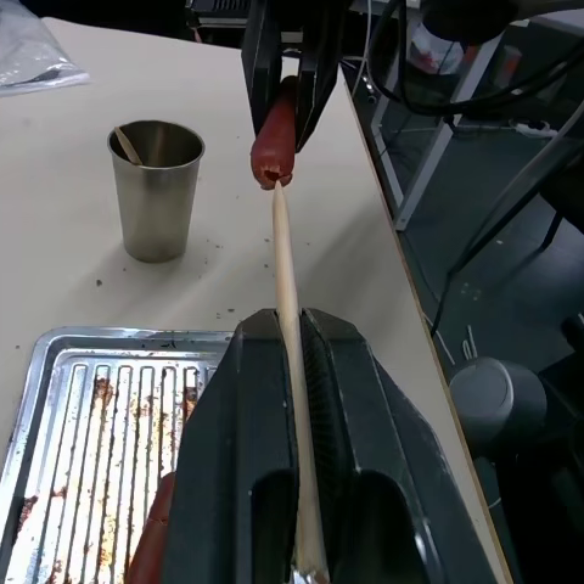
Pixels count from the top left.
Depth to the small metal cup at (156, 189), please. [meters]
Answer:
approx. 0.290 m
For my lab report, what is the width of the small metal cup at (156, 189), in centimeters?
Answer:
approx. 4.9 cm
